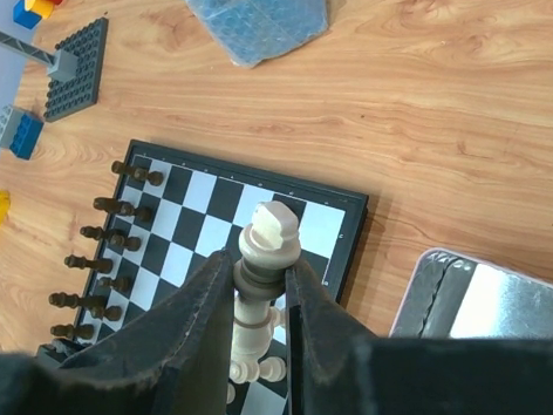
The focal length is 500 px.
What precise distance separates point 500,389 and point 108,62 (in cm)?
72.0

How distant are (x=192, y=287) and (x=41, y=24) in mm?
904

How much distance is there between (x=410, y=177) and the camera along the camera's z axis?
0.36 m

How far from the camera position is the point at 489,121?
331 millimetres

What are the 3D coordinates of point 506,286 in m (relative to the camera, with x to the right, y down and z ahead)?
(0.138, 0.047, 0.299)

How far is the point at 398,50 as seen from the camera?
0.39m

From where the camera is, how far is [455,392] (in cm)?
3.2

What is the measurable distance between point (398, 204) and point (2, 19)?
814mm

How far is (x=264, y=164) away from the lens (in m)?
0.45

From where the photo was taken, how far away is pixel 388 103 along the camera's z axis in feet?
1.26

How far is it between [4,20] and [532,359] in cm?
101.6

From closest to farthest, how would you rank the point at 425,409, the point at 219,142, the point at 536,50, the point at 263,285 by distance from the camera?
the point at 425,409, the point at 263,285, the point at 536,50, the point at 219,142

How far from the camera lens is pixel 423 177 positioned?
35.3 cm

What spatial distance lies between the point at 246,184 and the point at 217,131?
0.318ft

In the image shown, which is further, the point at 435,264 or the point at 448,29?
the point at 448,29

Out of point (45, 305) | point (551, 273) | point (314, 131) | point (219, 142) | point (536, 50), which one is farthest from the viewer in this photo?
point (45, 305)

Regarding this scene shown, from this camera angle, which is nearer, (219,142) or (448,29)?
(448,29)

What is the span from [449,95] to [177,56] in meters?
0.34

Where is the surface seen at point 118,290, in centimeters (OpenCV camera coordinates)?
(-15.9, 8.3, 50.9)

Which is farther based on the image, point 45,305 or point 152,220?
point 45,305

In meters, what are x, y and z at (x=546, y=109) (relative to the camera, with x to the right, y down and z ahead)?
(0.168, -0.061, 0.309)

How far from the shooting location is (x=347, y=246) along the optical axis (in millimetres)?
356

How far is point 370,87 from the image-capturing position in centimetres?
39.7
